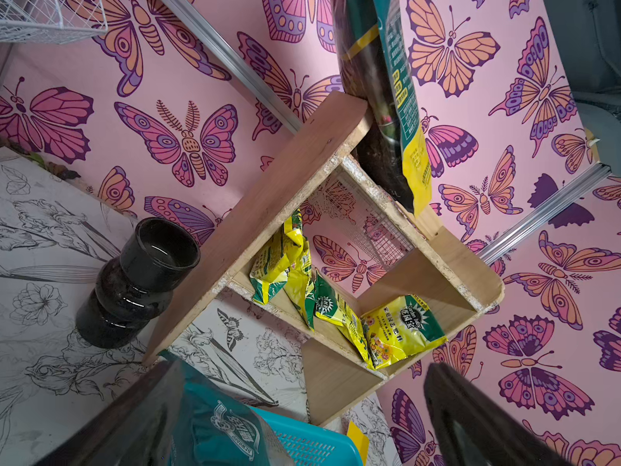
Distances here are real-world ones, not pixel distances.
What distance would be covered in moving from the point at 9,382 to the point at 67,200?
0.318m

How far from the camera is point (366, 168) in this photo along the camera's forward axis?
35.5 centimetres

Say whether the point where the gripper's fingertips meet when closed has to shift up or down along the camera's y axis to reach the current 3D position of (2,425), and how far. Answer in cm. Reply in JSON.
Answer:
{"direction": "down", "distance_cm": 13.9}

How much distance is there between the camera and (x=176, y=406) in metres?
0.089

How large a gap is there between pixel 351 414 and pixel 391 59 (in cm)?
76.8

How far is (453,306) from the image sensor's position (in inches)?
19.33

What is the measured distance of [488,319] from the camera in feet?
2.675

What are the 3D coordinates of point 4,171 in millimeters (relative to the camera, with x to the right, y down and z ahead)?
(-525, -100, 432)

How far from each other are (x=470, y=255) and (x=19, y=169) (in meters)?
0.849

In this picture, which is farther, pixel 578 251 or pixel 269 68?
pixel 578 251

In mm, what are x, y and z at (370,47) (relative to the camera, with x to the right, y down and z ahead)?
(52, -152, 228)

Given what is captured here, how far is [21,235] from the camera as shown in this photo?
39.1cm

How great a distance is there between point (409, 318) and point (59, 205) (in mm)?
683

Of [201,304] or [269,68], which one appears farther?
[269,68]

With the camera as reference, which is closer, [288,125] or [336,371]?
[288,125]

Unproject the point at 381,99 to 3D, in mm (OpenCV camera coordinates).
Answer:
(68, -121, 253)

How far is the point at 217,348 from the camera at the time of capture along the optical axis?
52.8 cm

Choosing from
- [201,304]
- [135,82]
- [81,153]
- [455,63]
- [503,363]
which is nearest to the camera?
[201,304]

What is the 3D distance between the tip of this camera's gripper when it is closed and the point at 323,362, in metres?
0.596

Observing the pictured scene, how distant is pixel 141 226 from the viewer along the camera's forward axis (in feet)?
1.109

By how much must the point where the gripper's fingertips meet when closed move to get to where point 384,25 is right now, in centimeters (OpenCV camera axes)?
(6.3, -21.1, 12.0)

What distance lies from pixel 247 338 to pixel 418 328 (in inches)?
14.54

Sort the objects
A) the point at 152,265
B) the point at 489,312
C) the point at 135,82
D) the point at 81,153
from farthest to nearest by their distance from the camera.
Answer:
the point at 489,312
the point at 81,153
the point at 135,82
the point at 152,265

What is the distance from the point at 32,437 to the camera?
276 millimetres

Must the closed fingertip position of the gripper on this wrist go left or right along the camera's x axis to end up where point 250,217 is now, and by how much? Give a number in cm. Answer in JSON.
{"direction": "left", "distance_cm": 8.8}

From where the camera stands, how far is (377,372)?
501 mm

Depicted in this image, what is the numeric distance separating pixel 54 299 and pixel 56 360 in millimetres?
87
